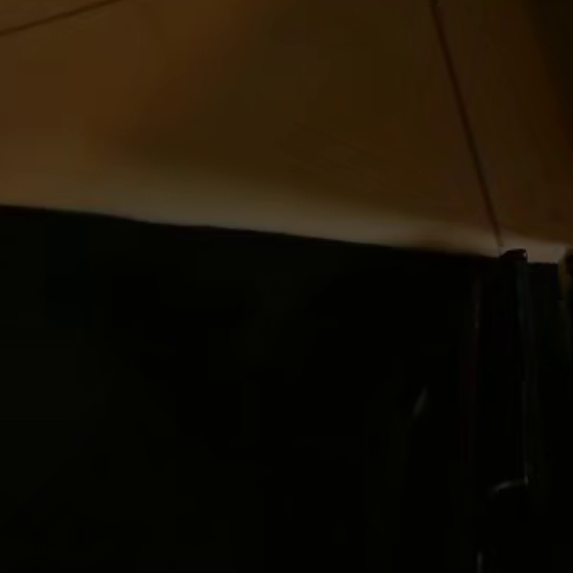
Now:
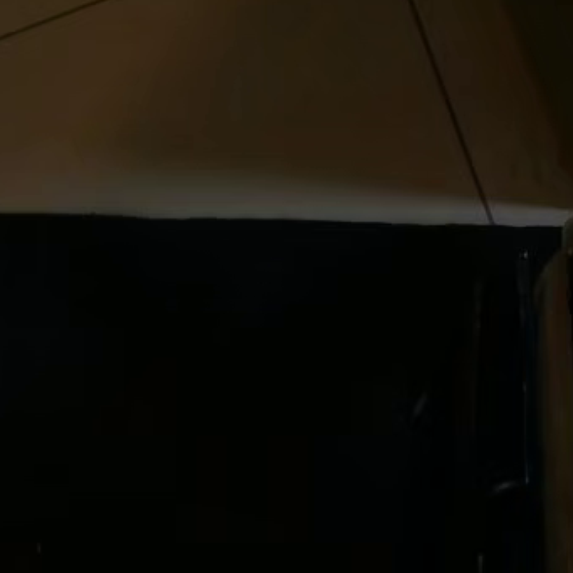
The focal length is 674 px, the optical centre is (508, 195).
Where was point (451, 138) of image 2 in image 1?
[467, 164]
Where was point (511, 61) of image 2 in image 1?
[537, 89]
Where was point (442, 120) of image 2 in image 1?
[460, 144]
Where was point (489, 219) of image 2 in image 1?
[500, 250]
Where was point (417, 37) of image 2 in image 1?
[441, 57]
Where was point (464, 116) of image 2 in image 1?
[483, 142]
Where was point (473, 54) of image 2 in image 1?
[497, 79]
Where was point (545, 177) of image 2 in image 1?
[564, 212]
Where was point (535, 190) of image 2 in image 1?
[552, 226]
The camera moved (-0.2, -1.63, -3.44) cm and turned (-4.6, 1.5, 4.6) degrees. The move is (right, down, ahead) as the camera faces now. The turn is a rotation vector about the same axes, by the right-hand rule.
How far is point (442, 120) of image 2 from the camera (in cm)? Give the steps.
Match in image 1: (460, 144)
Lens distortion: small
Without the rotation = (460, 144) rotated by (4.6, -1.5, -4.6) degrees = (436, 94)
Shift in y = 94 − 120 = -26 px
Pixels from centre = 94 − 195 = -101 px
Depth = (focal length × move down − pixels from centre × move ahead) / shift = (674 × (-1.63) − (-101) × (-3.44)) / (-26) = (-1098.62 − 347.44) / (-26) = -1446.06 / (-26) = 55.6 cm
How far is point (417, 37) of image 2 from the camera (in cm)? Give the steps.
Match in image 1: (441, 57)
Lens distortion: small
Without the rotation = (441, 57) rotated by (4.6, -1.5, -4.6) degrees = (408, 6)
Shift in y = 6 − 37 = -31 px
Pixels from centre = 6 − 195 = -189 px
Depth = (focal length × move down − pixels from centre × move ahead) / shift = (674 × (-1.63) − (-189) × (-3.44)) / (-31) = (-1098.62 − 650.16) / (-31) = -1748.78 / (-31) = 56.4 cm
